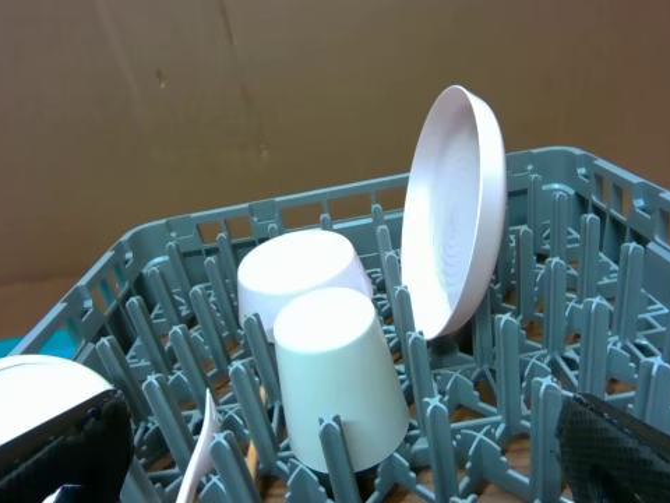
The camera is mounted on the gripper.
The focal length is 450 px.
How far is the small cup at (331,350) in front of your fingers, counting only the gripper's forward direction? Use cm. Tell me briefly. 11 cm in the pointing direction.
In image terms, is the white bowl at (455,200) left of the end effector? No.
tcp to the white bowl at (455,200) along the approach axis, how far
Use cm. Tell me briefly. Close to 27 cm.
aligned with the small cup at (331,350) within 5 cm? No.
